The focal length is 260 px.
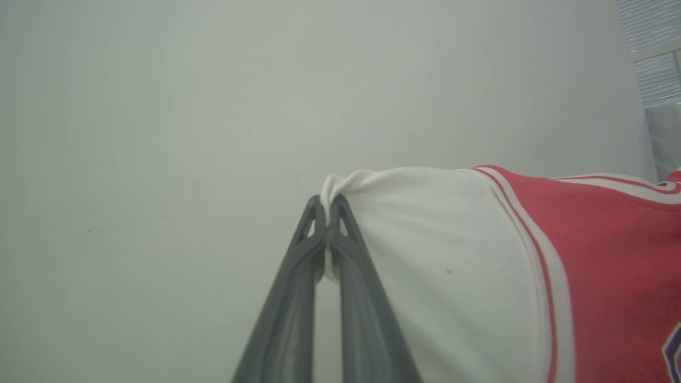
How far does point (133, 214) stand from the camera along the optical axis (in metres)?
0.496

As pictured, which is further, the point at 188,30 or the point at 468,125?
the point at 468,125

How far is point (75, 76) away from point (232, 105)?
0.916 feet

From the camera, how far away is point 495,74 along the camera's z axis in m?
0.648

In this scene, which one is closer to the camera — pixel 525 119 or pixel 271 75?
pixel 271 75

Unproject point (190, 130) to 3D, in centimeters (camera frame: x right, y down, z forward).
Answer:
(-30.0, -10.6, 51.9)

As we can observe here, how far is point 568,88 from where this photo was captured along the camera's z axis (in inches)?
27.09

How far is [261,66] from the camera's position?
532 millimetres

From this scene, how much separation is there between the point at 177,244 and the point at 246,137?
255 mm

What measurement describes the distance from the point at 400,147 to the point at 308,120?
0.217 meters

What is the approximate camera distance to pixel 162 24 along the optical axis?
492mm

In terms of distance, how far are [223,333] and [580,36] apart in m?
1.181

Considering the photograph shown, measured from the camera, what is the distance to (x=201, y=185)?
52.7cm

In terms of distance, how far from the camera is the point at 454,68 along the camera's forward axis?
62.3 centimetres

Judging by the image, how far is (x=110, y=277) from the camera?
0.480 m

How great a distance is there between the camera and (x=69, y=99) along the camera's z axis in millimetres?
448

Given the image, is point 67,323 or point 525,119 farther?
point 525,119

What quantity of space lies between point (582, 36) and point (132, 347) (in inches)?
52.44

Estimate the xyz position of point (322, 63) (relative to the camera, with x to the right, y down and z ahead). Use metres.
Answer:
(-0.037, -0.259, 0.557)

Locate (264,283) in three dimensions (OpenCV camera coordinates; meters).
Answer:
(-0.157, 0.210, 0.541)

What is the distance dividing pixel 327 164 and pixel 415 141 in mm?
211
